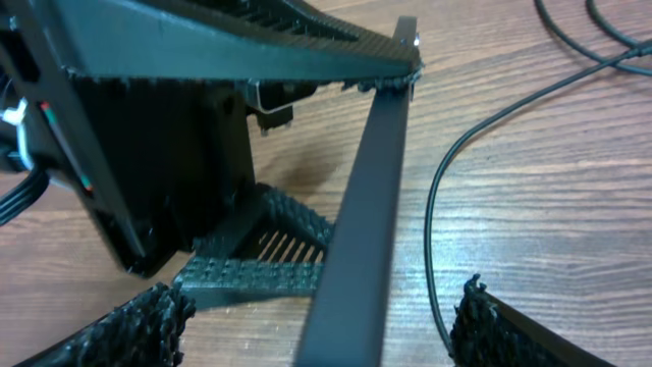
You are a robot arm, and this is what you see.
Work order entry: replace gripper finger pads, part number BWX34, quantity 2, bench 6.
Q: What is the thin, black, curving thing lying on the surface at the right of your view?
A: A cable
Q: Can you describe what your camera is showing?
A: A dark robotic gripper with ridged fingers is near a long dark bar above a wood-grain surface, with black cables lying on it.
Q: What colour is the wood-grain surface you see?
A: Brown
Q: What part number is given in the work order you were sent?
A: BWX34
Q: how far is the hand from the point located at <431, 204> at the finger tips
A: roughly 172mm
